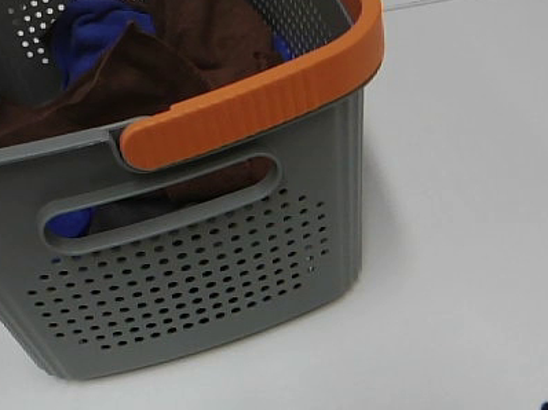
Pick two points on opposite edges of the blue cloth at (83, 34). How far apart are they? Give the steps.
Actual size ≈ 8.0 cm
Edges: (54, 53), (130, 6)
Size in pixels = √((130 − 54)² + (53 − 6)²) = 89 px
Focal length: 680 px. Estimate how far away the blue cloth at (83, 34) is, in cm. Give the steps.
Distance from the camera = focal length × actual size ÷ size in pixels = 680 × 8.0 ÷ 89 = 61.1 cm
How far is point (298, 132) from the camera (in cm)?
33.2
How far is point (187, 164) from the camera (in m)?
0.317
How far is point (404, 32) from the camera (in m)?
0.668
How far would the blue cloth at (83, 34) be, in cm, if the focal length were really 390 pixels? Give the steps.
Distance from the camera = focal length × actual size ÷ size in pixels = 390 × 8.0 ÷ 89 = 35.1 cm
